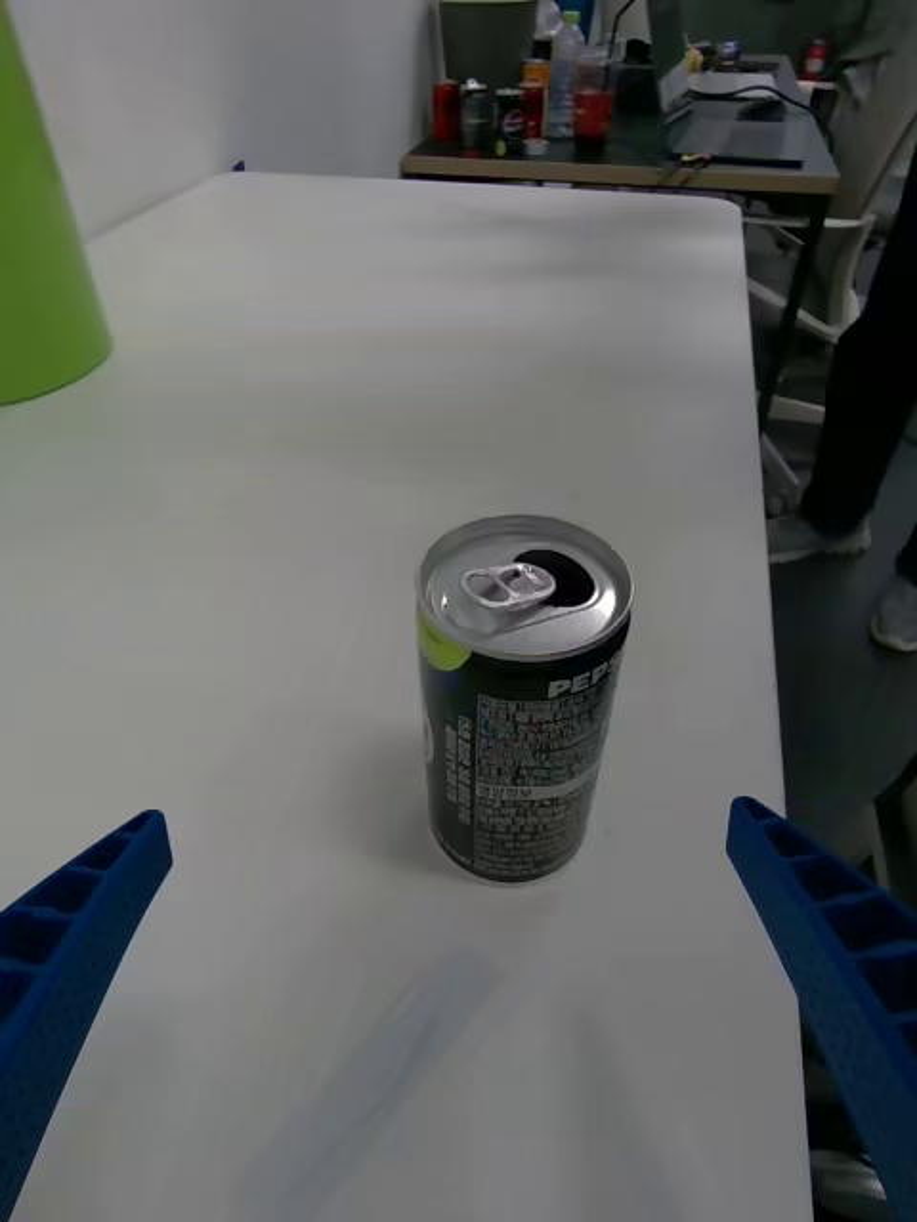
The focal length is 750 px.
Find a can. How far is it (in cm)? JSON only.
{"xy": [520, 652], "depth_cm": 16.5}
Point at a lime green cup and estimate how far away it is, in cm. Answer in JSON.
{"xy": [52, 319], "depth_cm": 46.4}
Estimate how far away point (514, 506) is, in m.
0.381
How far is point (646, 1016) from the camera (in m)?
0.203
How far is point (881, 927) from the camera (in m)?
0.117
